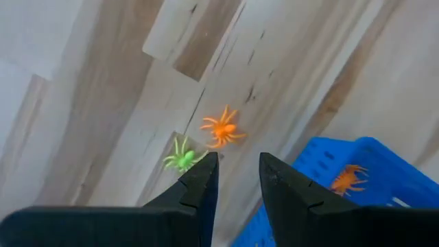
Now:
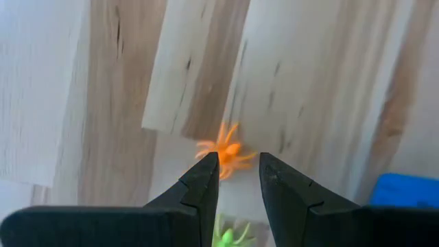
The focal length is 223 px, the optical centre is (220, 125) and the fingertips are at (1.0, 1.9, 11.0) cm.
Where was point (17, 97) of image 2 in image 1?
out of view
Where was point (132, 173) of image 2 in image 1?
[124, 87]
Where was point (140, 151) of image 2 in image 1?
[136, 70]
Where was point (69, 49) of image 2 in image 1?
out of view
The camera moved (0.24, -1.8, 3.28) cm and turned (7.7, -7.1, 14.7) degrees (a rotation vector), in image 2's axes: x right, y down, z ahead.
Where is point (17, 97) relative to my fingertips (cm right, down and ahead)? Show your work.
Match in image 1: out of view, so can't triangulate
Depth ≈ 12.3 cm
Right of the camera ≈ -11.4 cm
Down from the camera ≈ -1.6 cm
From the fingertips = (right, down, depth) - fingertips = (-11.4, -1.6, 12.3) - (1.0, 1.9, 11.0) = (-12.4, -3.5, 1.3) cm
Between the fingers? no
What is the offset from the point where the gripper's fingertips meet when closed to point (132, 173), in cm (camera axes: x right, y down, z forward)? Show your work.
Match in image 1: (124, 87)
Lens distortion: small
With the camera's turn undone = (124, 87) rotated by (-7.7, 7.1, -14.7) degrees = (153, 139)
Shift in y = 139 - 173 = -34 px
Pixels from centre = 139 - 125 = 14 px
Depth = (focal length × move down - pixels from centre × move ahead) / shift = (223 × (-1.8) - 14 × 3.28) / (-34) = (-401.4 - 45.92) / (-34) = -447.32 / (-34) = 13.2 cm
Right of the camera = (x - centre x) × depth / focal length = (132 - 220) × 13.2 / 223 = -5.2 cm
Down from the camera = (y - centre y) × depth / focal length = (173 - 125) × 13.2 / 223 = 2.8 cm
From the fingertips = (right, down, depth) - fingertips = (-5.2, 2.8, 13.2) - (1.0, 1.9, 11.0) = (-6.2, 0.9, 2.2) cm
Between the fingers? no
